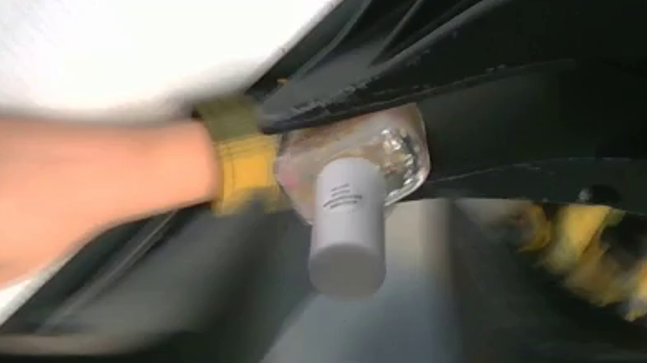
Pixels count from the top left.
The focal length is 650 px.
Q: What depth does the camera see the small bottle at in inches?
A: 5.7 inches
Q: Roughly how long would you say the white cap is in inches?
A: 1.2 inches
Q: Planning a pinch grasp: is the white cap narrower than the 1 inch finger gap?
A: yes
